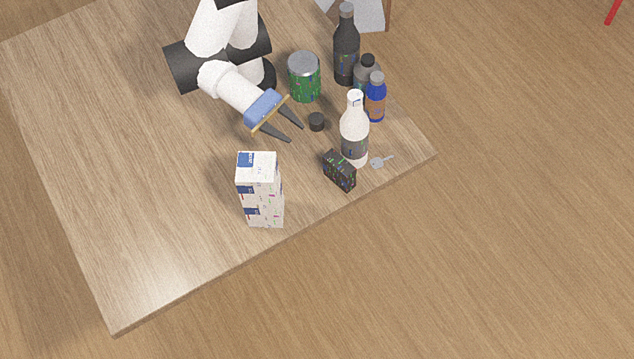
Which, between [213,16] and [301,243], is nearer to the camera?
[213,16]

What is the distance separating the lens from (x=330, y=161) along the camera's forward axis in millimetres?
1323

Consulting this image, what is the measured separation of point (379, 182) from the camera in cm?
138.4

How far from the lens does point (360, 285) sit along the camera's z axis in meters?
2.156

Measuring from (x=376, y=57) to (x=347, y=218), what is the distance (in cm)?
73.1

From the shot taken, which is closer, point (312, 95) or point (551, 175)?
point (312, 95)

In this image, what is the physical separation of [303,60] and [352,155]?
24.3 centimetres

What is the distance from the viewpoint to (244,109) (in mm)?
1187

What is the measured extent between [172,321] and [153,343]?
91mm

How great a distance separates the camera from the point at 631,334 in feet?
6.703

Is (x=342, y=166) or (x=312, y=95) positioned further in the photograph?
(x=312, y=95)

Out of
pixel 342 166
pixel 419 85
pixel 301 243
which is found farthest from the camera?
pixel 419 85

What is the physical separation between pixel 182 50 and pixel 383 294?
122.7 cm

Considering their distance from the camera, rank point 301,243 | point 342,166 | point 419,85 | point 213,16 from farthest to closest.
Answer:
1. point 419,85
2. point 301,243
3. point 342,166
4. point 213,16

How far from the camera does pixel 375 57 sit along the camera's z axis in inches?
102.90

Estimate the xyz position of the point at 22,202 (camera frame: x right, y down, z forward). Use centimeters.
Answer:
(-108.3, 8.4, 235.8)

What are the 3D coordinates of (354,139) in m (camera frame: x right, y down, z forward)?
(0.075, -0.081, 1.295)

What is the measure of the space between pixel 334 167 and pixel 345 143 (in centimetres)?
5.3

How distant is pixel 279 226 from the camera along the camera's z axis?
1333 mm

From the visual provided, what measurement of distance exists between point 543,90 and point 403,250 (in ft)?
2.904

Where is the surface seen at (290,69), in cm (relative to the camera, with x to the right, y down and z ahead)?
(-5.8, -23.9, 140.1)

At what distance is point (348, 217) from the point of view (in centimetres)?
227.8

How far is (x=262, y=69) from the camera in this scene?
1458 mm
